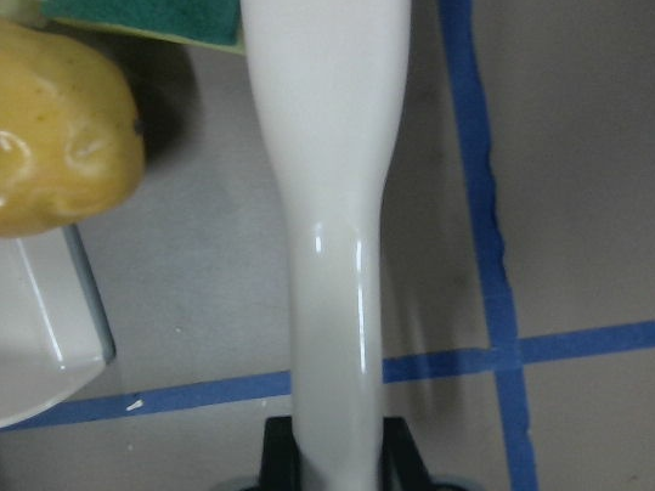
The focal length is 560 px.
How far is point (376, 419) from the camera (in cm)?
13.3
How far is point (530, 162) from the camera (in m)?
0.179
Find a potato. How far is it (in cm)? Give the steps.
Location: (21, 141)
Edge pixels: (22, 27), (22, 235)
Size in pixels = 235 - 27 = 208 px
Real size ≈ 6.1 cm
Distance from the camera = focal length * real size / size in pixels = 560 * 6.1 / 208 = 16.4 cm
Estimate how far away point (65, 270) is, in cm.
21.1
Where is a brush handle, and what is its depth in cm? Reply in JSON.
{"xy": [327, 17], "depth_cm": 12.4}
